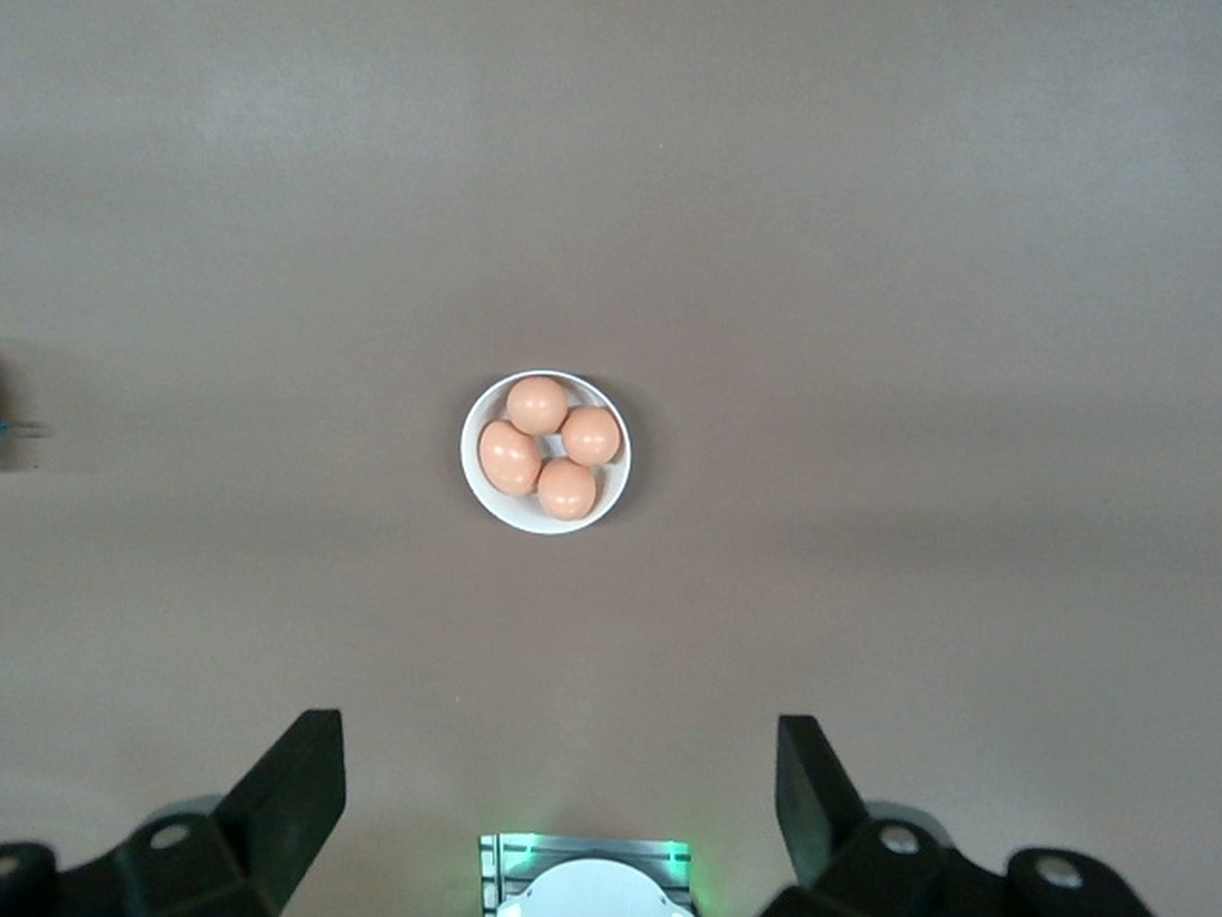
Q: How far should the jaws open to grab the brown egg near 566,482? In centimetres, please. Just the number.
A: 3.9
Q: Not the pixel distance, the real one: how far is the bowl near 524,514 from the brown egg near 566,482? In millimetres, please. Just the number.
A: 45
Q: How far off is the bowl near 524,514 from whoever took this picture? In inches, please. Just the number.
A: 21.4
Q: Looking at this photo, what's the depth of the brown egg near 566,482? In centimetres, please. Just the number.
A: 52.3
